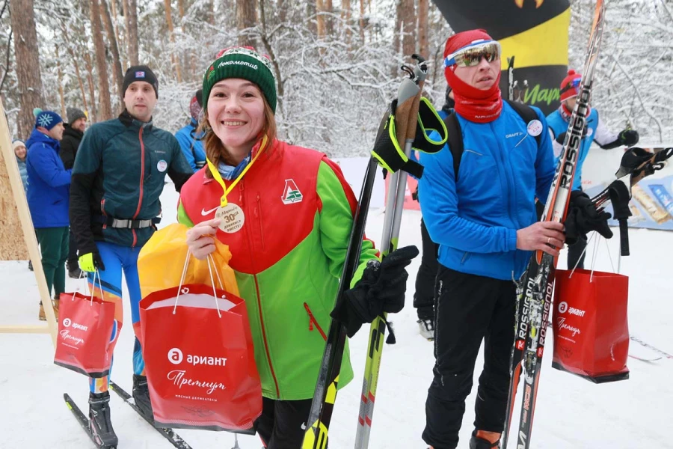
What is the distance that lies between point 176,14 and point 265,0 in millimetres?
12453

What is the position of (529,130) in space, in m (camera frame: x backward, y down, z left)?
(-2.10, -0.44, -0.90)

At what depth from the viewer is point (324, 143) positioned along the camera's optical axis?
1445 centimetres

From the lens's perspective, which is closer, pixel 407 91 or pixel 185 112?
pixel 407 91

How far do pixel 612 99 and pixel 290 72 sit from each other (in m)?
8.98

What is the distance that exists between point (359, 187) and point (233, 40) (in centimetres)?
585

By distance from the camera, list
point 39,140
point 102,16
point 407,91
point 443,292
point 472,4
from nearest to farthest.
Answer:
point 407,91 → point 443,292 → point 39,140 → point 472,4 → point 102,16

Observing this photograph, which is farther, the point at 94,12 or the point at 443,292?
the point at 94,12

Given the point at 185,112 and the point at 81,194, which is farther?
the point at 185,112

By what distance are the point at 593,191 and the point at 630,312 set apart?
12.1 feet

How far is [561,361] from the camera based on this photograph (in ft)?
6.41

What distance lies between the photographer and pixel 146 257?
61.4 inches

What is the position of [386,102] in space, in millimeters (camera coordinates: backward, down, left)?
(-12953, -3502, -1433)

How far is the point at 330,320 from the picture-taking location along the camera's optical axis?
1601 mm

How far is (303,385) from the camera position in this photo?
163 cm

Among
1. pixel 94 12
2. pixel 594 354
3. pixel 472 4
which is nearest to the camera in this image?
pixel 594 354

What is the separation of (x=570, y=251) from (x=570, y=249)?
50mm

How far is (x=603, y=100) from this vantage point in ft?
41.9

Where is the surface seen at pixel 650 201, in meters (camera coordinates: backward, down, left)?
(-7.22, -0.37, -5.04)

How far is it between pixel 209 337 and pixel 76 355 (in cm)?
155

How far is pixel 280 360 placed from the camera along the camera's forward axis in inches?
64.2

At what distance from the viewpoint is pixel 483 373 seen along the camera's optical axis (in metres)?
2.29

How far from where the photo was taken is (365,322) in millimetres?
1386
